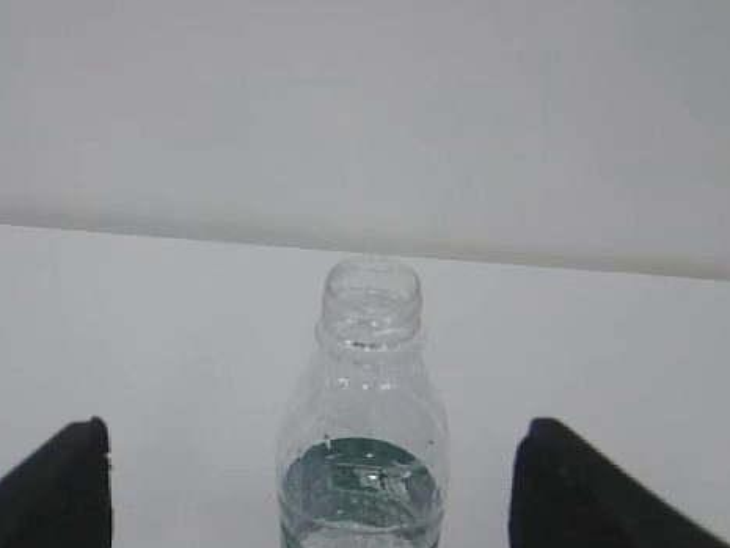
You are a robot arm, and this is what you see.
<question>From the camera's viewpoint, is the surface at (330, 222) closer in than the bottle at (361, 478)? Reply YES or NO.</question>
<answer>NO</answer>
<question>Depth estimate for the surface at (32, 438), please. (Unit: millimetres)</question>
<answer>395</answer>
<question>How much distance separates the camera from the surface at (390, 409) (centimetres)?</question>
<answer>23.9</answer>
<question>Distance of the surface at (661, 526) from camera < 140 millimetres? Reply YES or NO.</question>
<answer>YES</answer>
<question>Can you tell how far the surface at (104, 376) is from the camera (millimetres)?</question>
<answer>435</answer>
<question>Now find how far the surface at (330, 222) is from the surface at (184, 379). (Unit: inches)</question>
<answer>6.8</answer>
